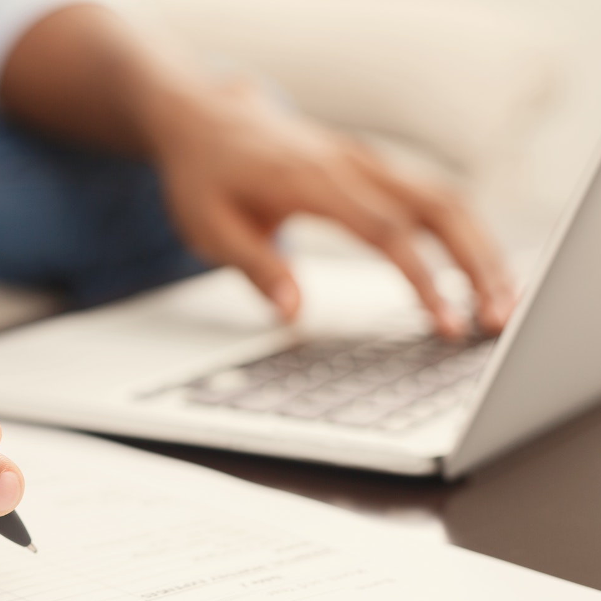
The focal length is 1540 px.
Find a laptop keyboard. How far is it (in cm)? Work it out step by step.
Pixel: (351, 381)
Opposite edges: (184, 391), (478, 374)
Apparent size = √((478 - 184)² + (391 - 374)²) = 294 px
True size ≈ 11.7 cm
Distance = focal length · true size / apparent size = 1540 · 11.7 / 294 = 61.3 cm
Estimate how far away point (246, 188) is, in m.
0.823
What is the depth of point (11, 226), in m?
0.870
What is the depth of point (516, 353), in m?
0.495
